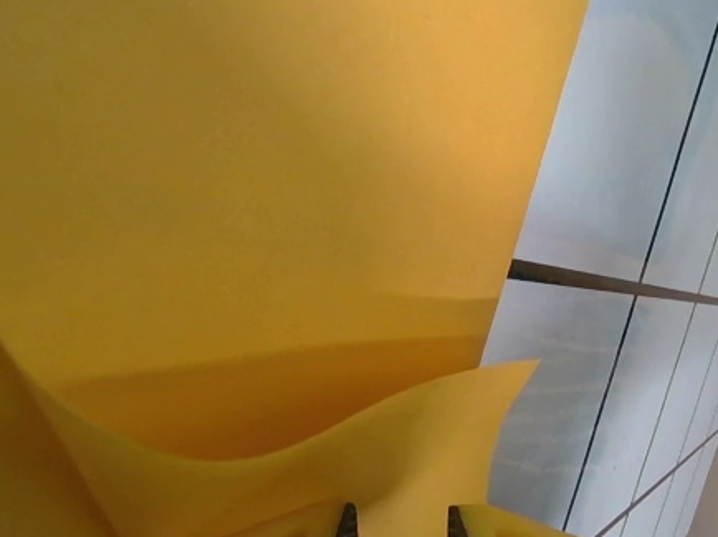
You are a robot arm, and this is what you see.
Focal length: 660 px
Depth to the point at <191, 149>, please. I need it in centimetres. 6.3 centimetres
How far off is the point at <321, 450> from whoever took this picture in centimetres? 8.4 centimetres
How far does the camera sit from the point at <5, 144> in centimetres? 5.1 centimetres
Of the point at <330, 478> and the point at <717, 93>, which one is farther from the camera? the point at <717, 93>
